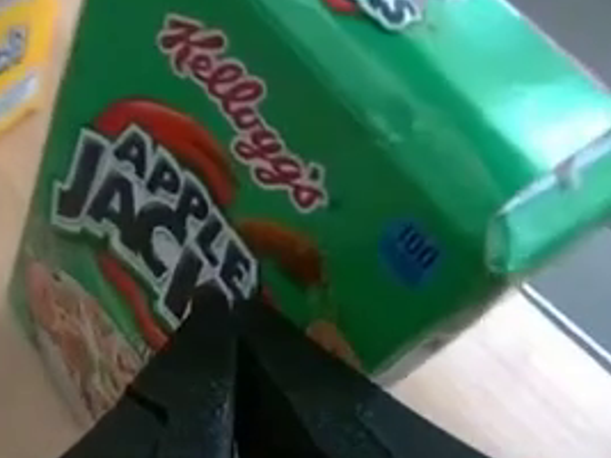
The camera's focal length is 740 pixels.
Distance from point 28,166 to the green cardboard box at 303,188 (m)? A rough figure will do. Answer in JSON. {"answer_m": 0.14}
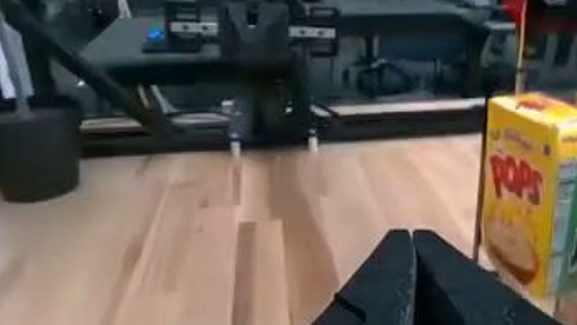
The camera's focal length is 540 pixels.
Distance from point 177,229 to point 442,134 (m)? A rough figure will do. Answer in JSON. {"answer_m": 0.43}
